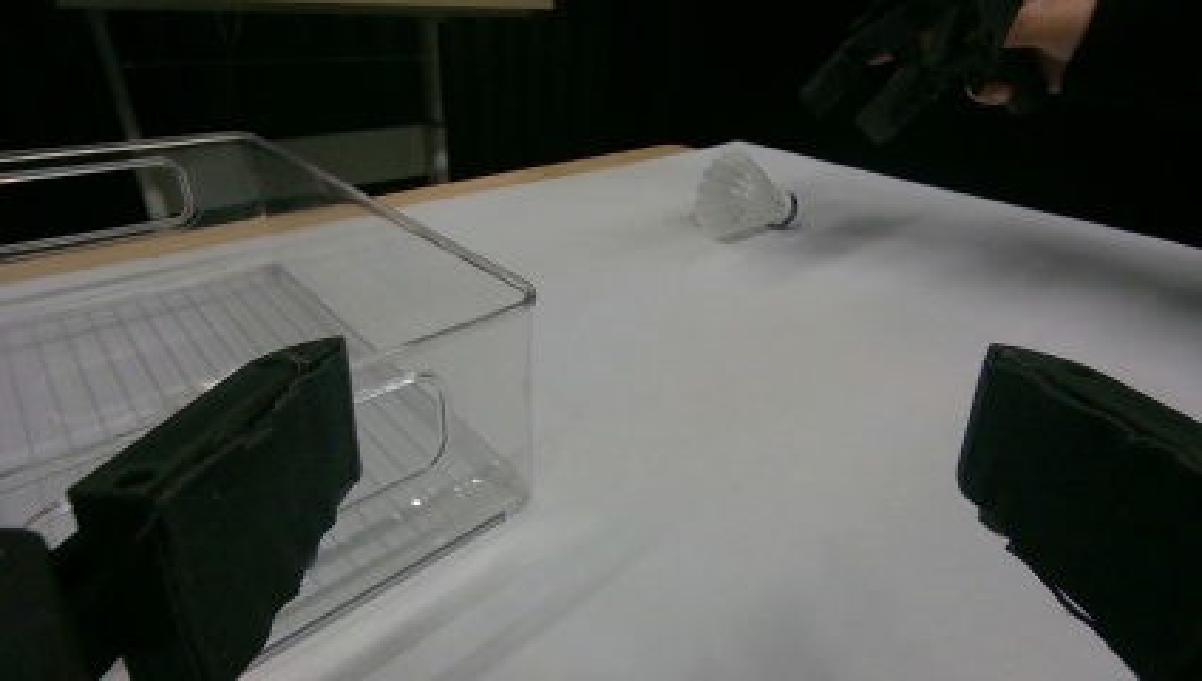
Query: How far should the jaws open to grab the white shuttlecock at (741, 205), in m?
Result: The white shuttlecock at (741, 205) is roughly 0.071m across.
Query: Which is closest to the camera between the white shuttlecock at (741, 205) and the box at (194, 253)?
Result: Of the box at (194, 253) and the white shuttlecock at (741, 205), the one nearer the lens is the box.
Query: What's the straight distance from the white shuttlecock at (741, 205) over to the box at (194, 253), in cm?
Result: The direct distance between the white shuttlecock at (741, 205) and the box at (194, 253) works out to 35.0cm.
